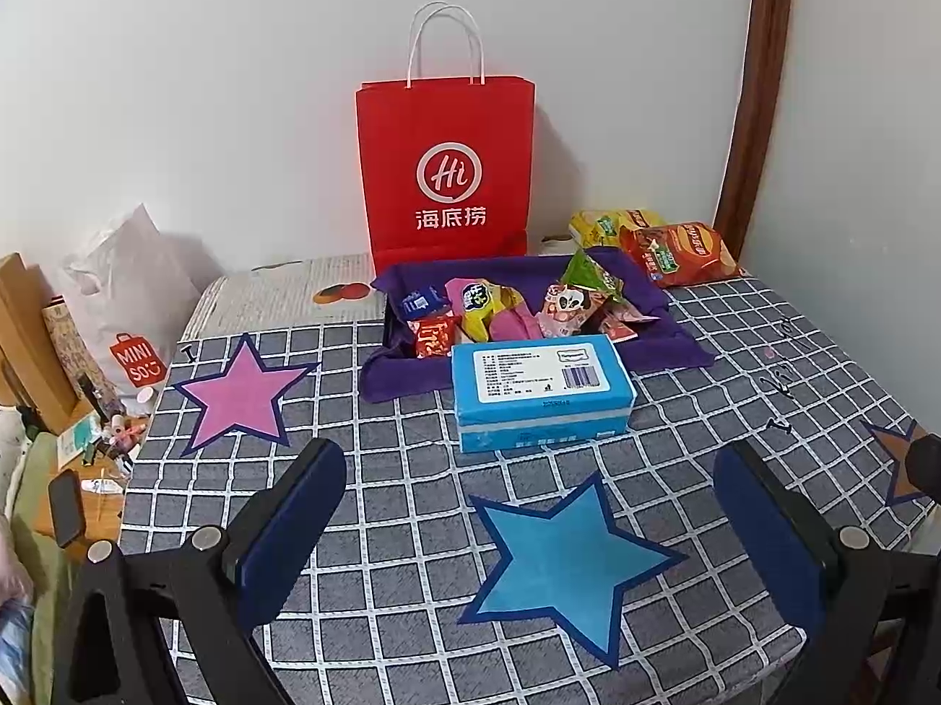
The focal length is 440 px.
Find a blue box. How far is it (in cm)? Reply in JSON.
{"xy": [519, 393], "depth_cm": 36.8}
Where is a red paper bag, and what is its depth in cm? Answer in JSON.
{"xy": [447, 149], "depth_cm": 52.5}
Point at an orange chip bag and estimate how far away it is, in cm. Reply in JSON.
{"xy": [687, 253], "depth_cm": 64.0}
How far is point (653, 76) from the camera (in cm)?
65.7
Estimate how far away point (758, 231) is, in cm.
82.0
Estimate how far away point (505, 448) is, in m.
0.385
